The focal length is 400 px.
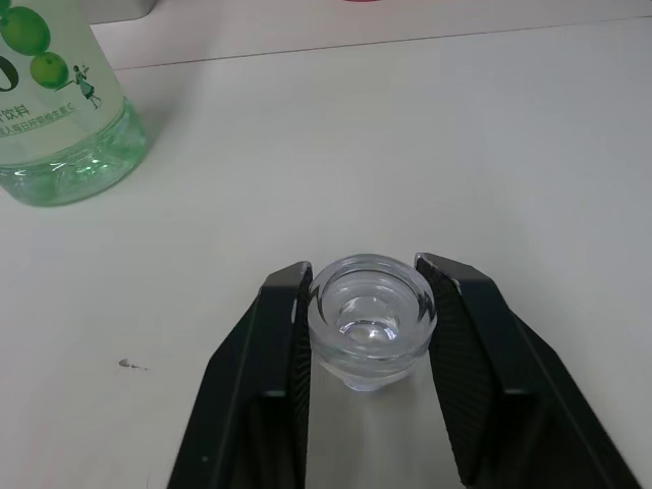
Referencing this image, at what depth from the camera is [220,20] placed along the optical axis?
260 mm

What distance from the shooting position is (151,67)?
22.4 centimetres

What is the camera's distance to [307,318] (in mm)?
83

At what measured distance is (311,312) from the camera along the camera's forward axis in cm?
8.5

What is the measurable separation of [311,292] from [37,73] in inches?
4.86

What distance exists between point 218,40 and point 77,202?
139 mm

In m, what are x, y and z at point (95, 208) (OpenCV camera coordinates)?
(-0.088, -0.012, 0.152)

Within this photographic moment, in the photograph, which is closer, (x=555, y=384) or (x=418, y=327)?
(x=555, y=384)

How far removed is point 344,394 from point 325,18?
234 mm

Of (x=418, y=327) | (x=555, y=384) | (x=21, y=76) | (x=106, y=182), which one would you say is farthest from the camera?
(x=106, y=182)

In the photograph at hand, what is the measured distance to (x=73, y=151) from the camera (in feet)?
0.509

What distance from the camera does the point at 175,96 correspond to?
203 millimetres

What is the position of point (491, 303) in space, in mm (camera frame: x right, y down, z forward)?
(29, 11, 69)

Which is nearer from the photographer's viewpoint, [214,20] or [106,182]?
[106,182]

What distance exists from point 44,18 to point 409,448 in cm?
16.6

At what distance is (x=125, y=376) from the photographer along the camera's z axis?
0.349ft

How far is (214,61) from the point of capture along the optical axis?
0.223 meters

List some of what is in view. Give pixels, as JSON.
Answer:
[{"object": "round clear stopper", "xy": [372, 318]}]
